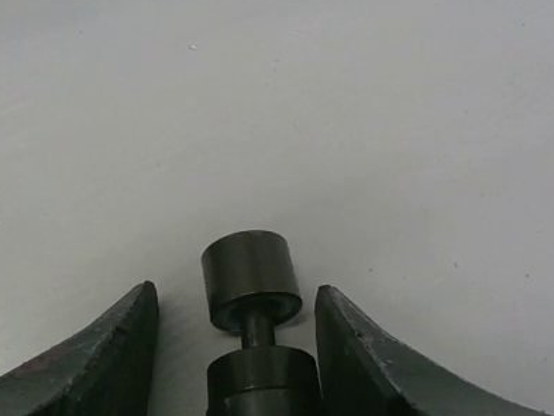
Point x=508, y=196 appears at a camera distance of 17.5 cm.
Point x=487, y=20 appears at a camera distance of 21.4 cm.
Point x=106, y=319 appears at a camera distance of 11.4 cm.
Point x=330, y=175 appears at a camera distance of 17.5 cm.
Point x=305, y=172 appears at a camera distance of 17.5 cm.
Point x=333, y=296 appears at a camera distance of 13.3 cm.
